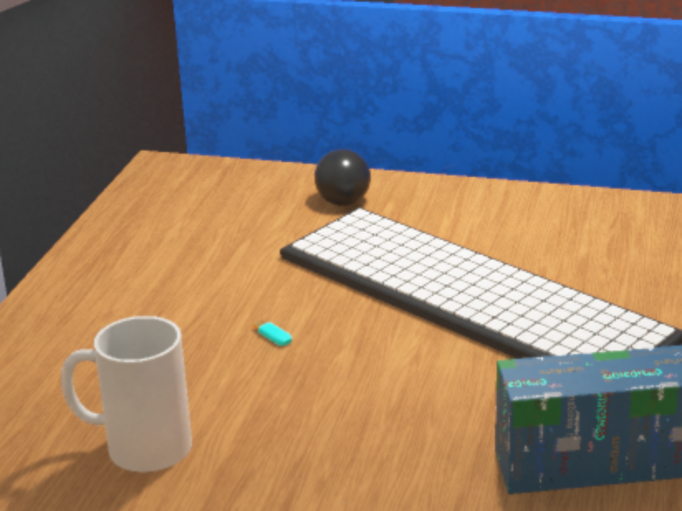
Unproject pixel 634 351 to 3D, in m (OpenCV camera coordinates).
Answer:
(0.250, 0.082, 1.198)

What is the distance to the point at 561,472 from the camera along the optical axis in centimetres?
118.0

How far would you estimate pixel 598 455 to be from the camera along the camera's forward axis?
1.175m

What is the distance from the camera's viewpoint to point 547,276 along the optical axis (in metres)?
1.506

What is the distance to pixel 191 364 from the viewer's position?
138.2 cm

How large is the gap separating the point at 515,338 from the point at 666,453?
236 mm

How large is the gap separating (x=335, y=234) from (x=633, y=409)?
50.7 centimetres

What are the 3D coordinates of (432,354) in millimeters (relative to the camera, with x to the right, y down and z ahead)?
(90, 97, 1381)

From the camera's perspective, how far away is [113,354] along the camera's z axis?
1245mm

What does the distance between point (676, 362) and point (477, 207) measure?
51.2 cm

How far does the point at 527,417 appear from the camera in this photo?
3.773ft

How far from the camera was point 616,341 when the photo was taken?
1359mm

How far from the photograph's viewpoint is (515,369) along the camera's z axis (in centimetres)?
118.1

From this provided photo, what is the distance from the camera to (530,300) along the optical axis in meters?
1.432

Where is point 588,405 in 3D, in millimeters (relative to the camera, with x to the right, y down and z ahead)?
(202, 123, 1150)
